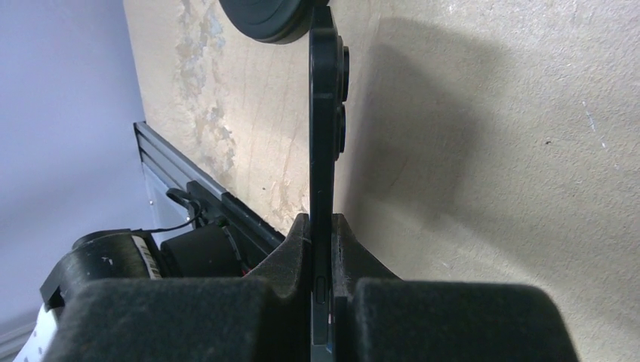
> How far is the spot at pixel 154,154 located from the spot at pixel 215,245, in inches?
Around 9.7 inches, point to point.
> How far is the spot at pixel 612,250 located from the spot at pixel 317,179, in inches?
Around 4.1 inches, point to point.
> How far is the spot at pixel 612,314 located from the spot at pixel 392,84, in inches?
Around 4.9 inches, point to point.
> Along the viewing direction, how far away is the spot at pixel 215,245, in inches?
I'd say 11.6 inches.
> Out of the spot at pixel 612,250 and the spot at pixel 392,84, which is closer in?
The spot at pixel 612,250, it seems.
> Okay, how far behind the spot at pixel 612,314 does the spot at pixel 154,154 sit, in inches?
Around 13.8 inches deeper.
